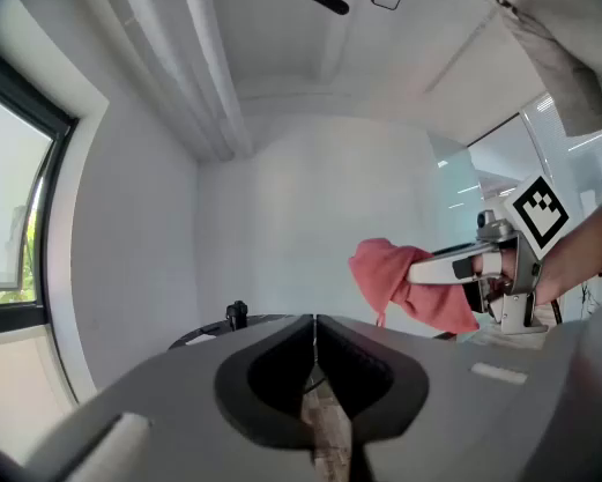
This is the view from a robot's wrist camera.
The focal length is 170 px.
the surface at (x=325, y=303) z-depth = 1.2 m
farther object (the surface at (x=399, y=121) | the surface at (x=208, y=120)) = The surface at (x=399, y=121)
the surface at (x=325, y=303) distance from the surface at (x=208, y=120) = 1.5 m
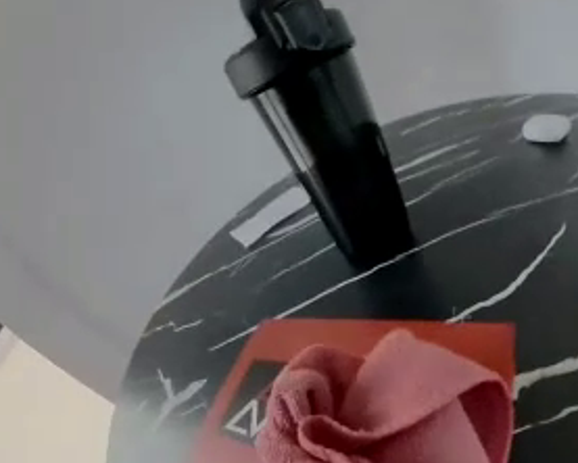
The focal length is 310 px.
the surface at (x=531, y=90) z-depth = 0.5 m
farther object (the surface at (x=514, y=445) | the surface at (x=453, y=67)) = The surface at (x=453, y=67)
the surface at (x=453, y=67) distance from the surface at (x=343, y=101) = 0.5 m
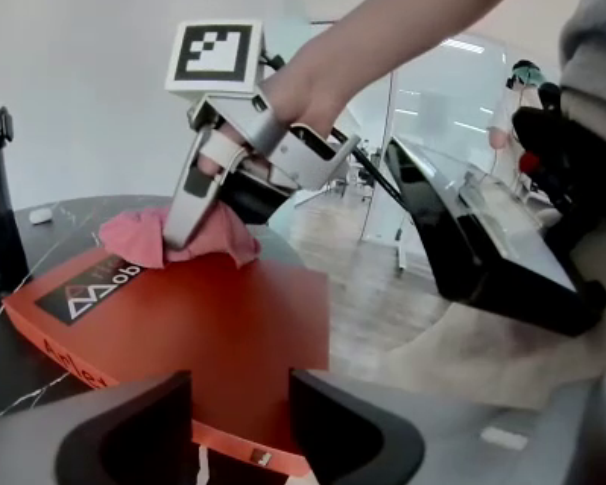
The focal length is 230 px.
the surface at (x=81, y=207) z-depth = 0.4 m
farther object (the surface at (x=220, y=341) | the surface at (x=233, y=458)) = The surface at (x=220, y=341)
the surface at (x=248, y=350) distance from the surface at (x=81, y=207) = 0.6 m
